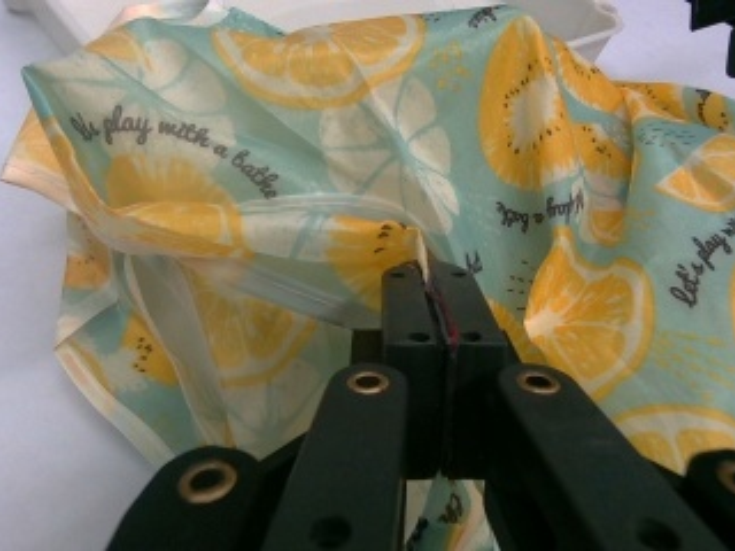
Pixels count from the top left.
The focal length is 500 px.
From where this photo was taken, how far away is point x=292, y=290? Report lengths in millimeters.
119 mm
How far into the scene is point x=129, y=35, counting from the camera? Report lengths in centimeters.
13.4 cm
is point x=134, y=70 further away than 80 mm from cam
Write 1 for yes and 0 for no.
1
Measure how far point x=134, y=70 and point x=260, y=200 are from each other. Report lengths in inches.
2.0 in
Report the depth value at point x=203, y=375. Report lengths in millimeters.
137 mm
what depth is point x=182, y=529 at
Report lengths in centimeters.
5.1 cm
